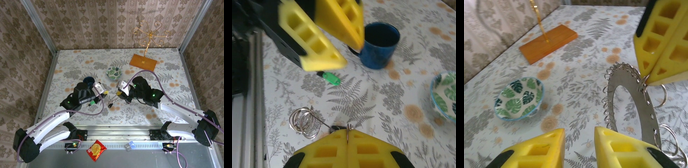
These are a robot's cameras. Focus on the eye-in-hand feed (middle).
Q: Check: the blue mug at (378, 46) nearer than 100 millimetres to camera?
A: no
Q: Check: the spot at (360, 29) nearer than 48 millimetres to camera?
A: no
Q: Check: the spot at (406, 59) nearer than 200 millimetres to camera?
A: no
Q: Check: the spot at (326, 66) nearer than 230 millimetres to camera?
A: yes
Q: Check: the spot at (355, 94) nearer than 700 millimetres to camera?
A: yes
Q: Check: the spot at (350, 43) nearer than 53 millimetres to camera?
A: no
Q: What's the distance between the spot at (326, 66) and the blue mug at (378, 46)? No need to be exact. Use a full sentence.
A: The actual distance between the spot at (326, 66) and the blue mug at (378, 46) is close to 211 millimetres.
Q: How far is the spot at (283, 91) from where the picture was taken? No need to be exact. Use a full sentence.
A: From the viewpoint of this photo, the spot at (283, 91) is 329 millimetres away.
